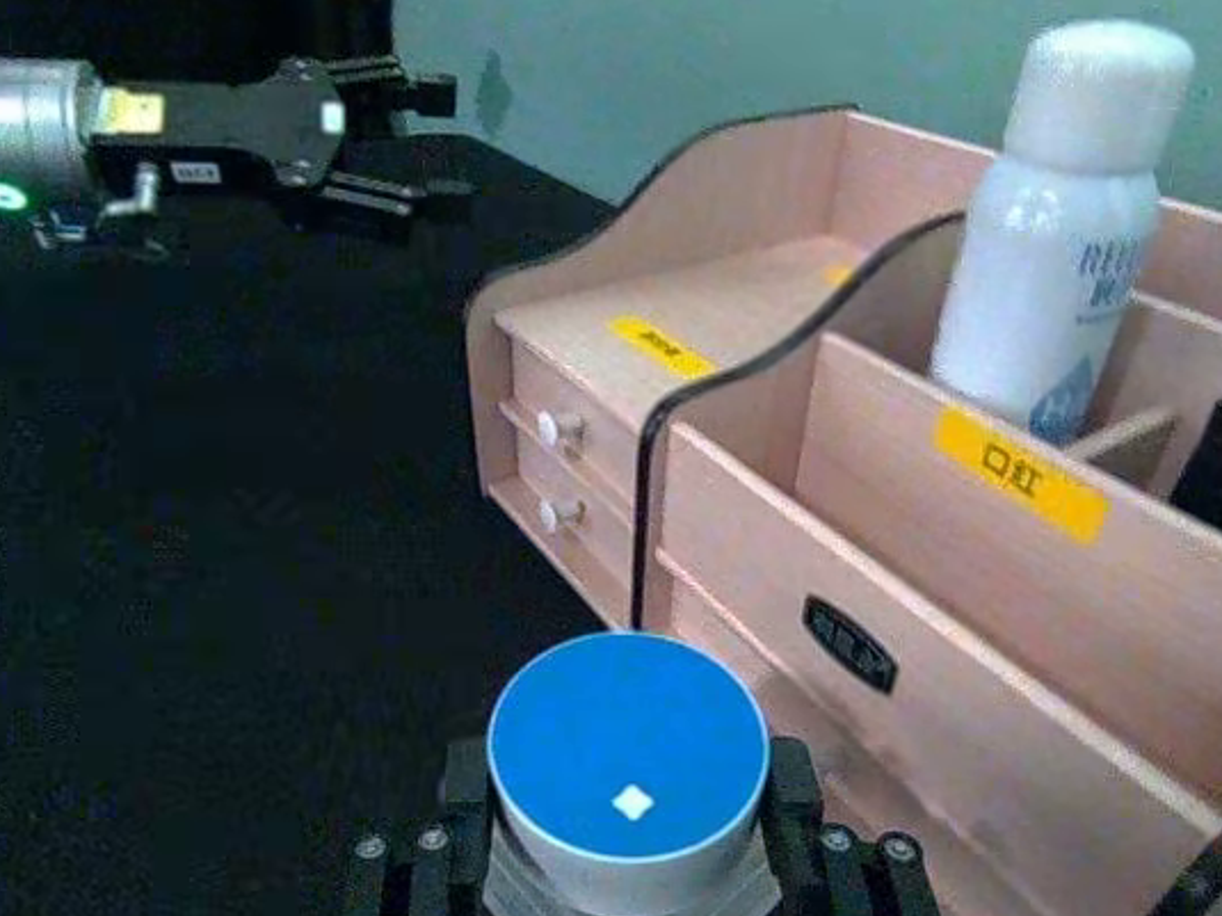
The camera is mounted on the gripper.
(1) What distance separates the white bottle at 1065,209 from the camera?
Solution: 8.4 inches
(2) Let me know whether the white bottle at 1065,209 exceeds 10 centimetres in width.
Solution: No
